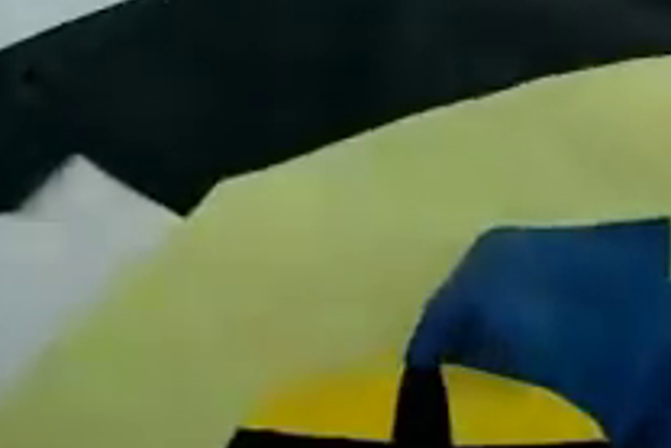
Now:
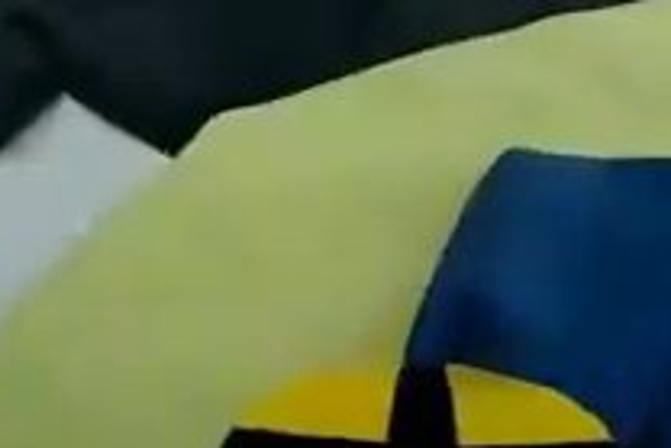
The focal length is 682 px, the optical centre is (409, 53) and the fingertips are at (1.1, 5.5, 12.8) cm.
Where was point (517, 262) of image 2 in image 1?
[503, 318]
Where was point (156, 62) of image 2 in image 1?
[162, 123]
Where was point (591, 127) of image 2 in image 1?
[572, 188]
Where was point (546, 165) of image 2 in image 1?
[529, 238]
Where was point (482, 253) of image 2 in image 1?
[469, 309]
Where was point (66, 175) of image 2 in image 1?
[81, 233]
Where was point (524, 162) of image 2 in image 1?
[507, 237]
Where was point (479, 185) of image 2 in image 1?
[465, 256]
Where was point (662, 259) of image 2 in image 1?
[640, 318]
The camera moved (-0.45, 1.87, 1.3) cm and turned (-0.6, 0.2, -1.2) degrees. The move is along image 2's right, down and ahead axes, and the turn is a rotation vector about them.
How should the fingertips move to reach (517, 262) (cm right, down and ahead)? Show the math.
Match in image 1: (503, 318)
Lens distortion: too large to triangulate
Estimated depth ≈ 13.7 cm
Right of the camera ≈ 2.3 cm
Down from the camera ≈ 4.4 cm
Offset = (right, down, depth) − fingertips = (2.3, 4.4, 13.7) − (1.1, 5.5, 12.8) = (1.2, -1.1, 0.9) cm
Between the fingers? maybe
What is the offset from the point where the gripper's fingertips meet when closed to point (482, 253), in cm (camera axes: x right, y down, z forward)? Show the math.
Match in image 1: (469, 309)
Lens distortion: too large to triangulate
Estimated depth ≈ 14.0 cm
Right of the camera ≈ 1.6 cm
Down from the camera ≈ 4.3 cm
Offset = (right, down, depth) − fingertips = (1.6, 4.3, 14.0) − (1.1, 5.5, 12.8) = (0.5, -1.2, 1.2) cm
Between the fingers? maybe
